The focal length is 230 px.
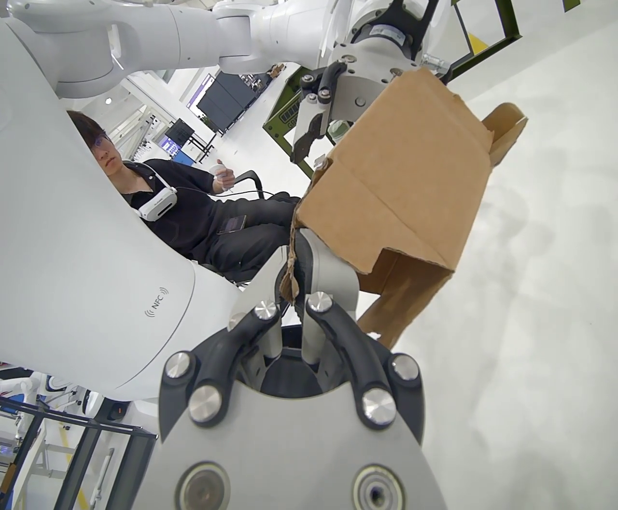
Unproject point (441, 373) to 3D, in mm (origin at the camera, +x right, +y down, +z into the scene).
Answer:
(156, 137, 236)

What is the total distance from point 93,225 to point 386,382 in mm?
308

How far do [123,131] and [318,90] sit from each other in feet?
22.522

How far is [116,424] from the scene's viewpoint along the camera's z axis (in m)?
1.617

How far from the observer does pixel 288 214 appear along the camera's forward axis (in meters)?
0.871

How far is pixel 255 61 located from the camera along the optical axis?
0.386m

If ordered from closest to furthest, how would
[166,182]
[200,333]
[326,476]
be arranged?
[326,476]
[200,333]
[166,182]

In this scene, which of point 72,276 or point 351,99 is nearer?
point 351,99

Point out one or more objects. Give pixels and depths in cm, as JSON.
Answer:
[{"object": "carton", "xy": [401, 183], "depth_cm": 10.5}]

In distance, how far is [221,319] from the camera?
351 mm

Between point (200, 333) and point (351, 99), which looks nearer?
point (351, 99)

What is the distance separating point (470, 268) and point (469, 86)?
15.25 inches

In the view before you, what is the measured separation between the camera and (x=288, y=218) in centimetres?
86.9

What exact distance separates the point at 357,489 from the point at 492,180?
1.267 feet

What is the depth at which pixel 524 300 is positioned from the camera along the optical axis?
0.698 feet

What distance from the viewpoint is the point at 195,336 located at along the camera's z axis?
1.024ft

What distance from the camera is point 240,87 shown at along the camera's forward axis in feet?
16.343

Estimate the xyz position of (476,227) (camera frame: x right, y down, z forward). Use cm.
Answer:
(23.3, -2.5, 28.3)
